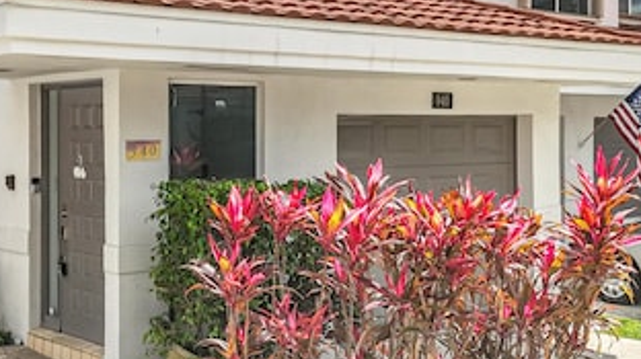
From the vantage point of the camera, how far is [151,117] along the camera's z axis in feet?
24.8

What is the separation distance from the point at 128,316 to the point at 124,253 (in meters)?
0.55

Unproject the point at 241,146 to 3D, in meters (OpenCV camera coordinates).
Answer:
(-0.76, -0.32, 8.51)

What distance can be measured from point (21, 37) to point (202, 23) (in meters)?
1.44

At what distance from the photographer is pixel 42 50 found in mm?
5917

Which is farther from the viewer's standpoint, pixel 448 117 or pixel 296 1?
pixel 448 117

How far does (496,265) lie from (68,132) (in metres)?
4.63

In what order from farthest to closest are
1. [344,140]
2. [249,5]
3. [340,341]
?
[344,140], [249,5], [340,341]

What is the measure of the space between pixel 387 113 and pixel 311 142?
1.15 m

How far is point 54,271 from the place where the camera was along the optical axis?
890 centimetres

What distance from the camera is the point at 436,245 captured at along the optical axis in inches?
214

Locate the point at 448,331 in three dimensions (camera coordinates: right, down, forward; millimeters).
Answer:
(819, 970, 5830)

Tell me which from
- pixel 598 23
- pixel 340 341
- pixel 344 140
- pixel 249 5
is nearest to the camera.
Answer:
pixel 340 341

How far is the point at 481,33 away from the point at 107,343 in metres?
4.57

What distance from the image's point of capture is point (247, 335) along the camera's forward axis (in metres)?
5.15

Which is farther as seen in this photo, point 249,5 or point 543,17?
point 543,17

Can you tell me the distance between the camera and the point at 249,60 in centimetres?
716

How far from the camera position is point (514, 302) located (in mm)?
5939

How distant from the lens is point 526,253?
5989 mm

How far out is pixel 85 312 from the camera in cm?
849

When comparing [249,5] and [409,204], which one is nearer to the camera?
[409,204]

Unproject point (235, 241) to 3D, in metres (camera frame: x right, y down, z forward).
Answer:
(-0.54, 0.38, 5.62)

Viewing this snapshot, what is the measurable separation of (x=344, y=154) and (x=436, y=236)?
441cm
